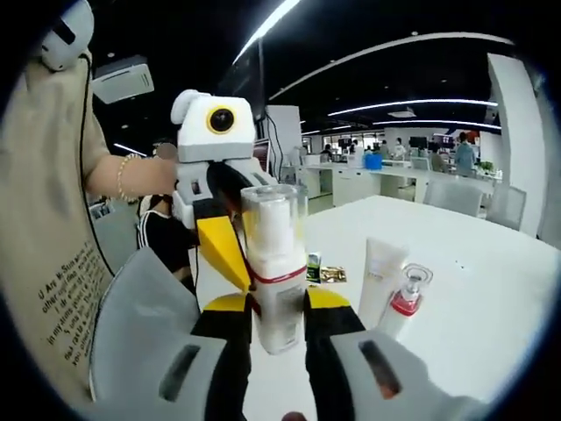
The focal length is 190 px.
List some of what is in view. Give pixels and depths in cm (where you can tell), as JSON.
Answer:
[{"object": "red band", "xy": [279, 278]}, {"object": "small red-collared bottle", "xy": [405, 298], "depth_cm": 15.7}, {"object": "white tube", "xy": [379, 279], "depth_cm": 19.5}, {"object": "small sachet", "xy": [324, 272], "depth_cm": 44.2}, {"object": "worktop", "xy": [473, 289]}]

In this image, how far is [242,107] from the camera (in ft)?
0.49

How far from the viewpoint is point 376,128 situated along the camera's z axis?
4.90m

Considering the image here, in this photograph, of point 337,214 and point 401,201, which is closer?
point 337,214

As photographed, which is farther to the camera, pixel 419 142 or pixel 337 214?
pixel 419 142

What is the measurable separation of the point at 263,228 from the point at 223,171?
105mm

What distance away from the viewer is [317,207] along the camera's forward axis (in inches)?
133.00

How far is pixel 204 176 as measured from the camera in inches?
5.89

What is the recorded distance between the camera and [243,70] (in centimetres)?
56.9

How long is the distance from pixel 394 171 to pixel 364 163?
55.1cm

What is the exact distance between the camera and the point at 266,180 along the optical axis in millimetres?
164

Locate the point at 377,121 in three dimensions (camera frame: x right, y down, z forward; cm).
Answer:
(310.2, -279.5, 474.0)

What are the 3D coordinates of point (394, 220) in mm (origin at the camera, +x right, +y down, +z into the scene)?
(508, 46, 694)

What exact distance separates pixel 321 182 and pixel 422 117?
4148 mm

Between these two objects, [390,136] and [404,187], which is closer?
[404,187]

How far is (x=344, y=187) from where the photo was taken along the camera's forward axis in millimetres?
2928

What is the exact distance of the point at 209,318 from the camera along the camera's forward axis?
0.07m

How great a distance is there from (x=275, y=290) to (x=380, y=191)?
3.14 metres
